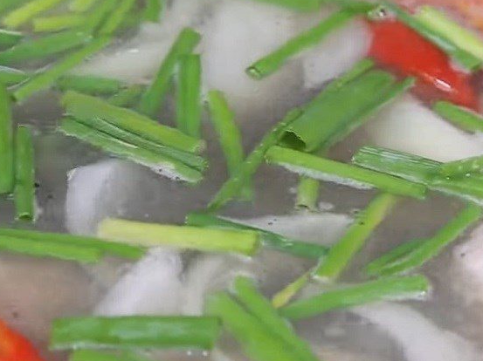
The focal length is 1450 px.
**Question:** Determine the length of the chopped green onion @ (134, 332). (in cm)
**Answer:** 2.9 cm.

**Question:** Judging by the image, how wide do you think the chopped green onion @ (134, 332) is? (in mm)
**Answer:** 5 mm.

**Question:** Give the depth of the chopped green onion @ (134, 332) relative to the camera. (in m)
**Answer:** 0.249 m.

